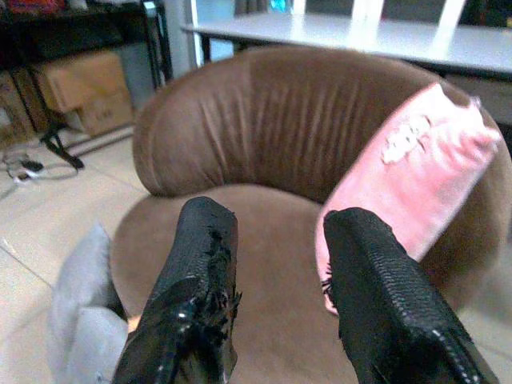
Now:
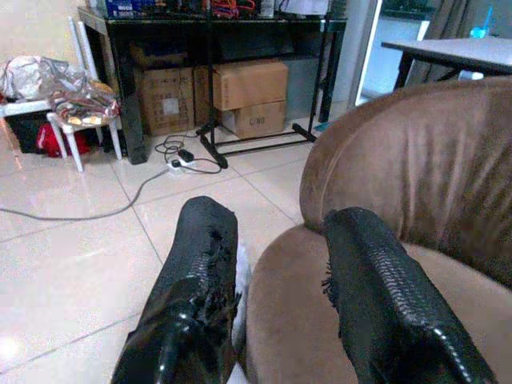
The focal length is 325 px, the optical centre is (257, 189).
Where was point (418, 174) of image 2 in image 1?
[218, 131]
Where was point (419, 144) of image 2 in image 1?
[212, 109]
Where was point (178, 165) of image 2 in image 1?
[27, 178]
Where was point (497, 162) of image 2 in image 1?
[264, 112]
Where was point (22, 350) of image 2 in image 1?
out of view
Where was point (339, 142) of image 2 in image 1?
[151, 120]
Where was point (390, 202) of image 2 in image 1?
[206, 158]
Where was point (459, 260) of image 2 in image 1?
[265, 186]
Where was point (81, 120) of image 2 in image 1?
out of view
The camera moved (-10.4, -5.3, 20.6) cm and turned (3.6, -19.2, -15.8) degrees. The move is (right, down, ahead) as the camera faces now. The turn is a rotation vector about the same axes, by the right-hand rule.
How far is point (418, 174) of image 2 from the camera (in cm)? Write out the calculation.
Match in image 1: (218, 131)
Lens distortion: small
Without the rotation = (218, 131) rotated by (-3.6, 19.2, 15.8) degrees = (342, 157)
Shift in x = 342 - 418 = -76 px
Pixels from centre = 342 - 257 = 85 px
Depth = (focal length × move right - pixels from centre × move ahead) / shift = (325 × (-10.4) - 85 × 20.6) / (-76) = (-3380 - 1751) / (-76) = -5131 / (-76) = 67.5 cm
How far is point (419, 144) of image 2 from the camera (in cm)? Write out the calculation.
Match in image 1: (212, 109)
Lens distortion: small
Without the rotation = (212, 109) rotated by (-3.6, 19.2, 15.8) degrees = (342, 135)
Shift in x = 342 - 419 = -77 px
Pixels from centre = 342 - 257 = 85 px
Depth = (focal length × move right - pixels from centre × move ahead) / shift = (325 × (-10.4) - 85 × 20.6) / (-77) = (-3380 - 1751) / (-77) = -5131 / (-77) = 66.6 cm
